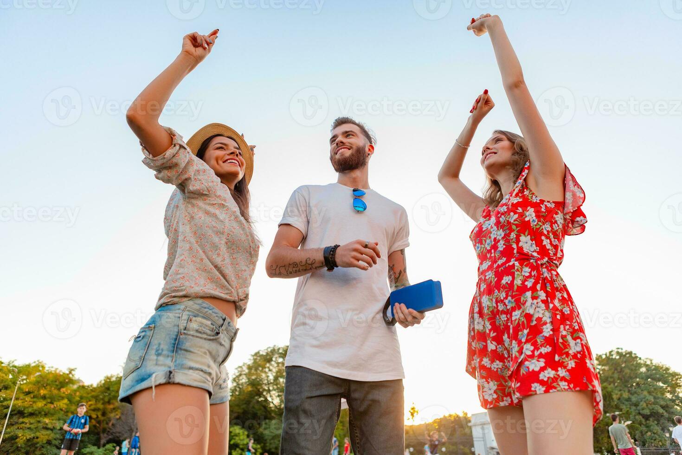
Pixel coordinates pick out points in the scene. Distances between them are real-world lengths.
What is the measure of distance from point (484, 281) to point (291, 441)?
1309 millimetres

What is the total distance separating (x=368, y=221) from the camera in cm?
278

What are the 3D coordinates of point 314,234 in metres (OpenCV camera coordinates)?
(-0.16, 0.04, 2.71)

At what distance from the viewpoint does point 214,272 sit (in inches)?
80.5

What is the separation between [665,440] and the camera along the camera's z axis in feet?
119

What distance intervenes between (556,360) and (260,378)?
48.4 m

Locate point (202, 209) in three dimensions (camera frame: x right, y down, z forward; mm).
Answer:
(-663, -88, 2172)

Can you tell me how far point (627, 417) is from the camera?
123 feet

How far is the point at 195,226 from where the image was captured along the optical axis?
2.12m

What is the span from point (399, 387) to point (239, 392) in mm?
48145

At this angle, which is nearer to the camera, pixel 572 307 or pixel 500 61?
pixel 572 307

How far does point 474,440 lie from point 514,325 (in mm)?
42778

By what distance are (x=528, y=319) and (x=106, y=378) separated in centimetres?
5479

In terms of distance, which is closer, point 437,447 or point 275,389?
point 437,447

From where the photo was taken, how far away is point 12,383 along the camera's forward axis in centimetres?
4019

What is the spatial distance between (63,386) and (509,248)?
51.2 metres

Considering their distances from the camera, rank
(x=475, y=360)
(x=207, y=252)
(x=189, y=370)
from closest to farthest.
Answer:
(x=189, y=370)
(x=207, y=252)
(x=475, y=360)

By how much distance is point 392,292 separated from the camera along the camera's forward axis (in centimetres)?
245

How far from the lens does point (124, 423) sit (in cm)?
4159

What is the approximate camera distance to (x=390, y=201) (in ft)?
9.95

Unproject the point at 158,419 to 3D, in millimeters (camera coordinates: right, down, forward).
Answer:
(-654, 688, 1627)

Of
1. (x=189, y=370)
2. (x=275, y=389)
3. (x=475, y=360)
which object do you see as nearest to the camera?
(x=189, y=370)

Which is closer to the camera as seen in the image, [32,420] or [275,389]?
[32,420]
